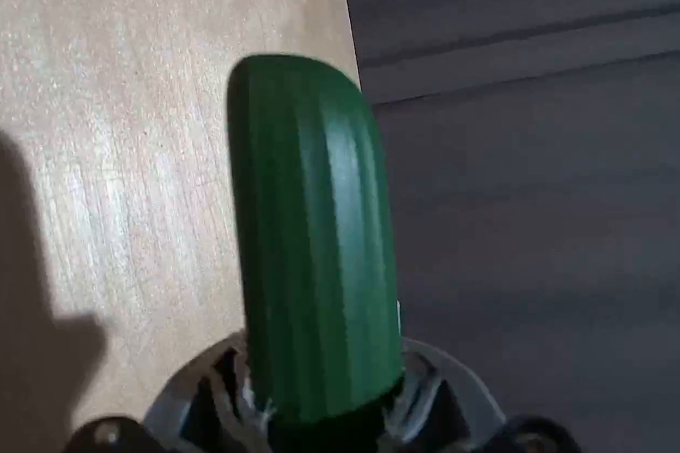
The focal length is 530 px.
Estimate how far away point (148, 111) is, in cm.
17.6
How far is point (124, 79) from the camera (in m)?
0.166
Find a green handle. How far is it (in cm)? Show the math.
Pixel: (303, 134)
Endpoints: (298, 57), (331, 417)
Apparent size = sqrt((331 - 298)^2 + (417 - 57)^2) = 362 px
Physical size ≈ 6.4 cm
Depth = focal length * physical size / apparent size = 530 * 6.4 / 362 = 9.4 cm
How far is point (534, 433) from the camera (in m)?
0.080
